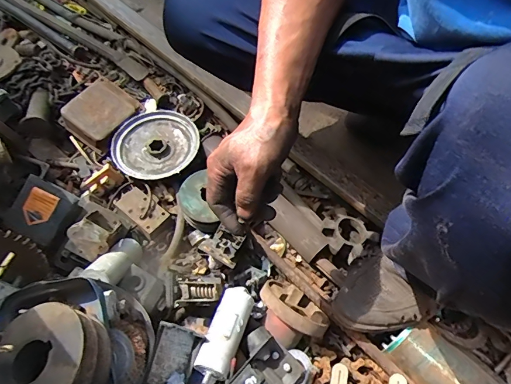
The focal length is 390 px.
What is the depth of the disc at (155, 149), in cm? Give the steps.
Opposite edges: (110, 144), (200, 144)
Actual span ≈ 16.4 cm
Span in pixels = 200 - 110 = 90 px
Depth = focal length × actual span / span in pixels = 390 × 16.4 / 90 = 71.1 cm
